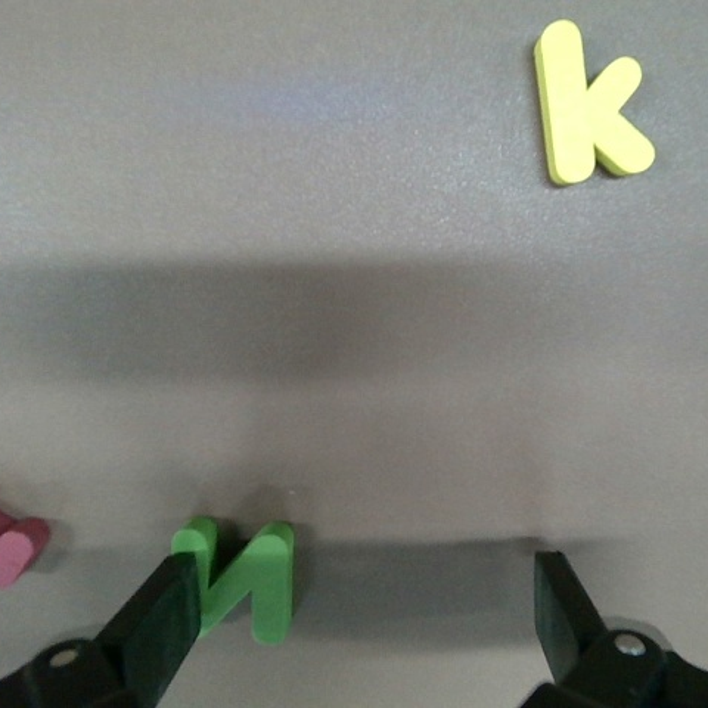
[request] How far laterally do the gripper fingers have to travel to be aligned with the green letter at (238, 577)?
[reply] Probably 3.1cm left.
